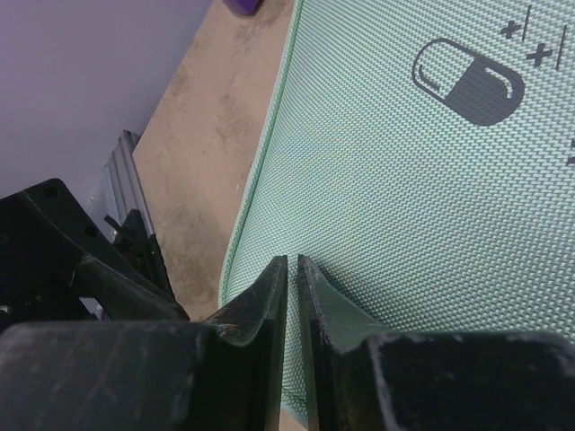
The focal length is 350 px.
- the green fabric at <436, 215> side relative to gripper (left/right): right
